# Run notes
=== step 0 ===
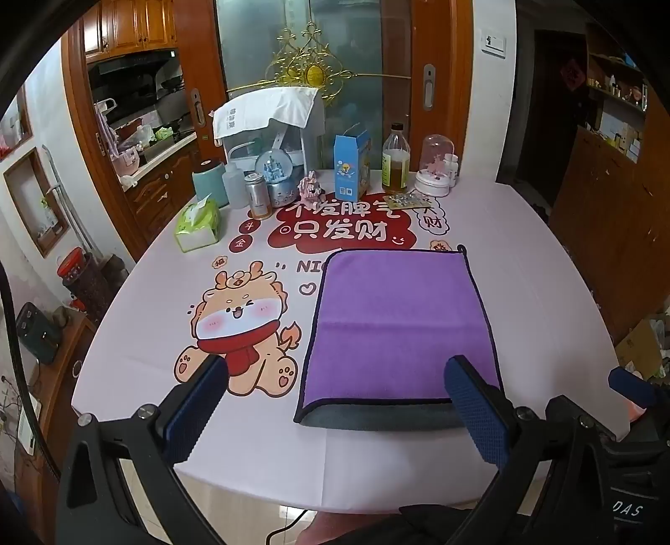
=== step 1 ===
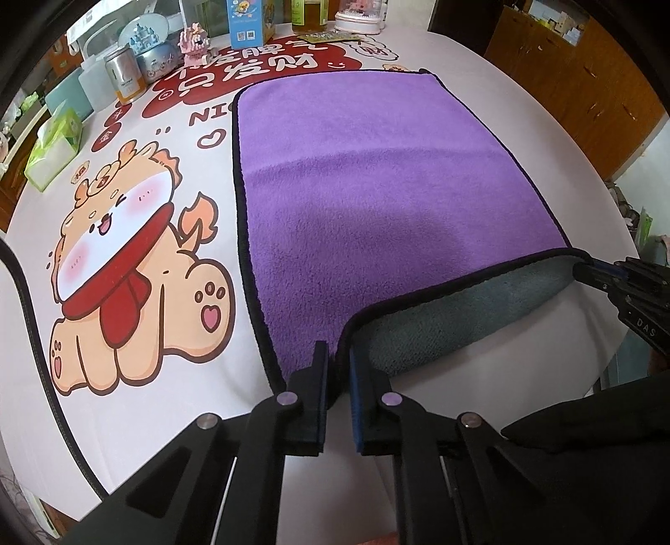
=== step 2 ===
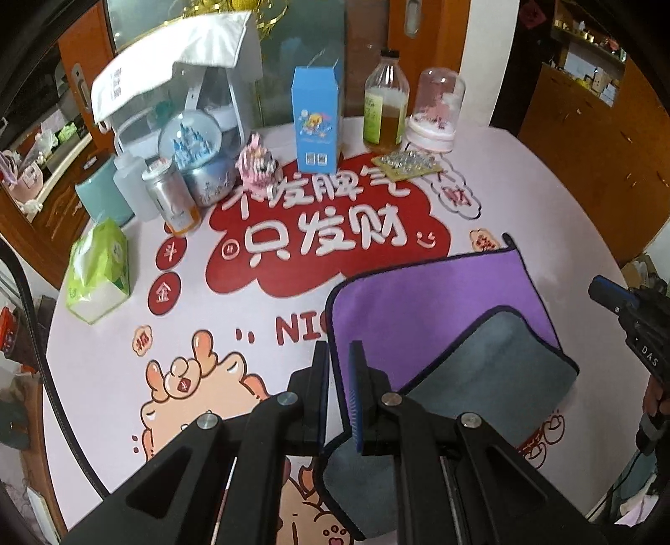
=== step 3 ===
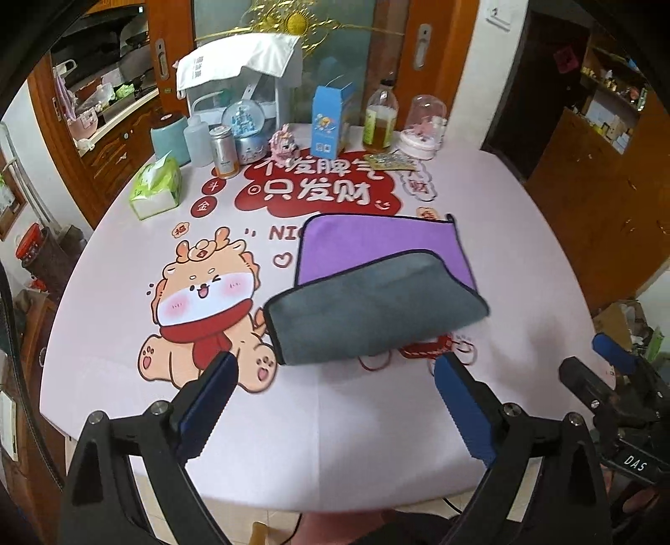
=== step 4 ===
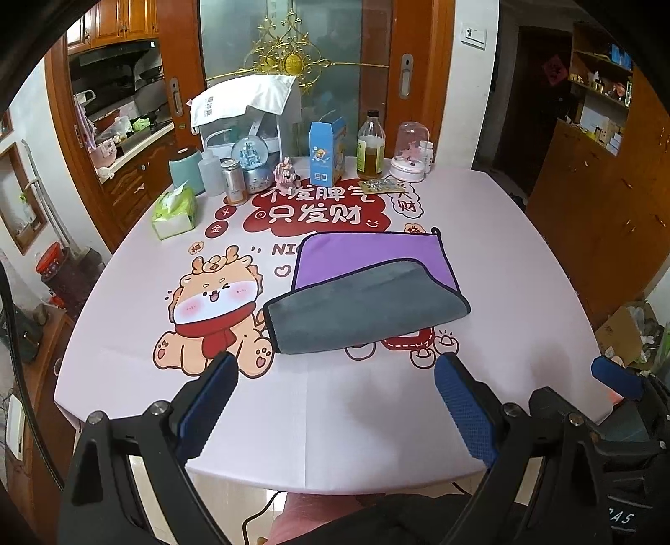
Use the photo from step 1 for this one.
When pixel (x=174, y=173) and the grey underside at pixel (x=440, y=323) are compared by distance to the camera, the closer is the grey underside at pixel (x=440, y=323).
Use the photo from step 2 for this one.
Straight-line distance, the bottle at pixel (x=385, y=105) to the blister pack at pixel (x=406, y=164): 11.0 cm.
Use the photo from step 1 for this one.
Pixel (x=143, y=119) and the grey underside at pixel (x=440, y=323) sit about 40.5 cm from each other.
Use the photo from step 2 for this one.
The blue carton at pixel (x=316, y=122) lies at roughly 31.0 cm from the camera.
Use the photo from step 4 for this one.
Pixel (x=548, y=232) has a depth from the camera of 163.4 cm.
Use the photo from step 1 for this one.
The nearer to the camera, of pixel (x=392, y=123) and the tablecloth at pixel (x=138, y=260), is the tablecloth at pixel (x=138, y=260).
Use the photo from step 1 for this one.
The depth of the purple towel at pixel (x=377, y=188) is 17.9 cm.
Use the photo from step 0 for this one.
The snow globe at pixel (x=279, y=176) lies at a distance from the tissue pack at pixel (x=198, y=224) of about 23.8 cm.
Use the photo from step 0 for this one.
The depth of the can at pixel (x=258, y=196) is 57.8 cm.
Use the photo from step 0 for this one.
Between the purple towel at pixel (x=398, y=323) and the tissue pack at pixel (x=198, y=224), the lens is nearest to the purple towel.
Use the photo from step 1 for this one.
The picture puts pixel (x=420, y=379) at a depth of 14.0 cm.
